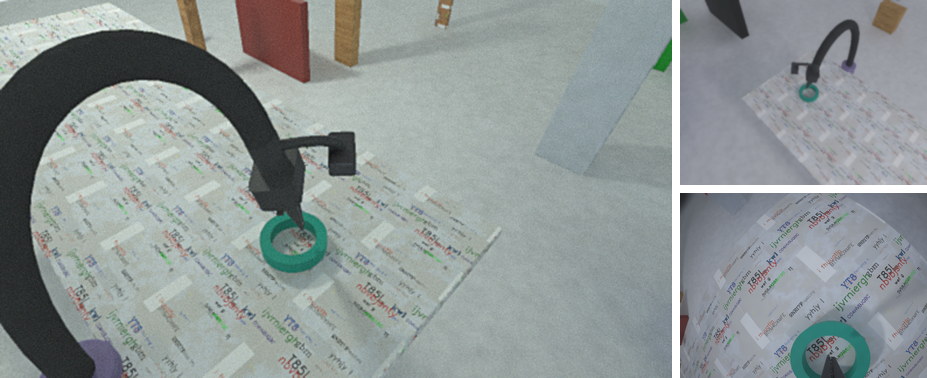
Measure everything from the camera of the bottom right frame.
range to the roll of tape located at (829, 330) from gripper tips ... 1.5 in
